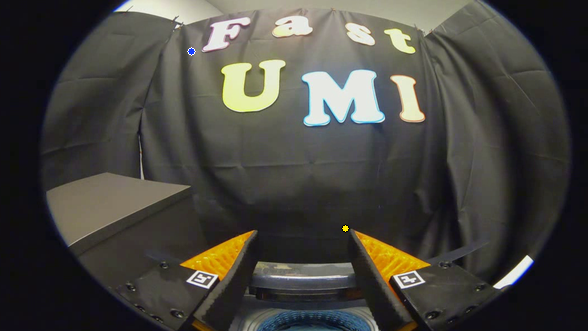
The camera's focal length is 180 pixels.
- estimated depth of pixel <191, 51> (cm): 72.2
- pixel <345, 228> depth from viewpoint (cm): 78.4
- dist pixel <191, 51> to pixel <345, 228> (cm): 137.1
